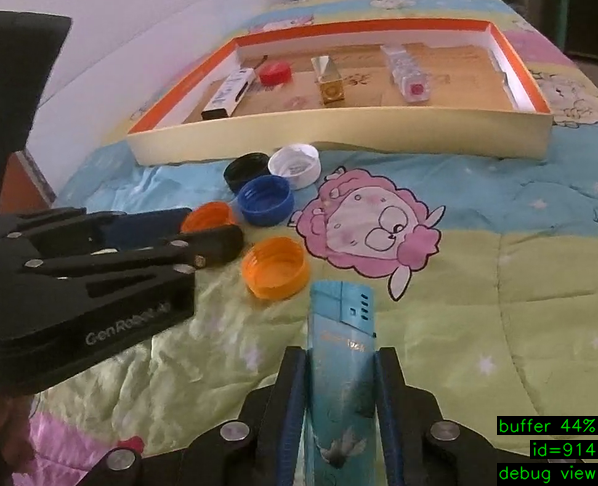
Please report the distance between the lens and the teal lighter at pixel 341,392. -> Roughly 10.5 centimetres
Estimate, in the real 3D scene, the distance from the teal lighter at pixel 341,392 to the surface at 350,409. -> Roughly 0.6 centimetres
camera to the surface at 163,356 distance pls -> Roughly 16.2 centimetres
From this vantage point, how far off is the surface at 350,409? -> Roughly 10.3 centimetres
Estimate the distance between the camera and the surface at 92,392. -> Roughly 15.7 centimetres
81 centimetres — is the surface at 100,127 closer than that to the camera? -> Yes
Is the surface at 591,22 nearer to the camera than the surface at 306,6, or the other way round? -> The surface at 306,6
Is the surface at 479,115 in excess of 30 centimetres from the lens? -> No
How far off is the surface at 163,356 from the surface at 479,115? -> Roughly 20.8 centimetres
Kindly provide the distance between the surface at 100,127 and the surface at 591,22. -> Roughly 221.3 centimetres
